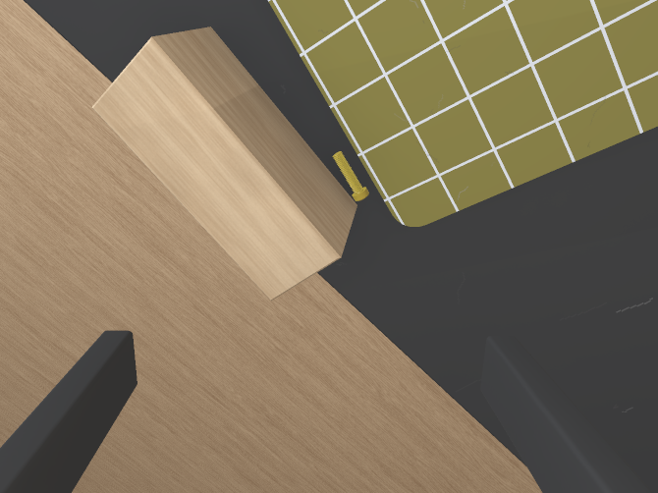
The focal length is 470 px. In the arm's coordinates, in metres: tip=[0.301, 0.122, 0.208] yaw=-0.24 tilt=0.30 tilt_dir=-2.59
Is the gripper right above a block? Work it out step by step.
Block: at (230, 158)
Spot straight below the gripper: (361, 192)
Offset right in the image ≈ -0.046 m
Offset up in the image ≈ 0.028 m
Image right, in the arm's axes = (cos(yaw), sin(yaw)) = (cos(-0.24), sin(-0.24)) = (0.971, -0.238)
Image up, in the arm's axes = (-sin(yaw), cos(yaw)) = (0.238, 0.971)
Move = offset right × image right + offset up × image up = -0.046 × (0.971, -0.238) + 0.028 × (0.238, 0.971) = (-0.038, 0.038) m
New position = tip + move = (0.301, 0.122) + (-0.038, 0.038) = (0.263, 0.160) m
Length of the move = √((-0.038)² + 0.038²) = 0.054 m
Lined up (within 0.02 m)? 0.054 ≥ 0.02, so no
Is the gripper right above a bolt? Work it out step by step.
Bolt: at (351, 177)
Spot straight below the gripper: (361, 192)
Offset right in the image ≈ -0.006 m
Offset up in the image ≈ 0.007 m
Image right, in the arm's axes = (cos(yaw), sin(yaw)) = (cos(-0.24), sin(-0.24)) = (0.971, -0.238)
Image up, in the arm's axes = (-sin(yaw), cos(yaw)) = (0.238, 0.971)
Move = offset right × image right + offset up × image up = -0.006 × (0.971, -0.238) + 0.007 × (0.238, 0.971) = (-0.004, 0.008) m
New position = tip + move = (0.301, 0.122) + (-0.004, 0.008) = (0.297, 0.130) m
Length of the move = √((-0.004)² + 0.008²) = 0.009 m
Lined up (within 0.02 m)? 0.009 < 0.02, so yes
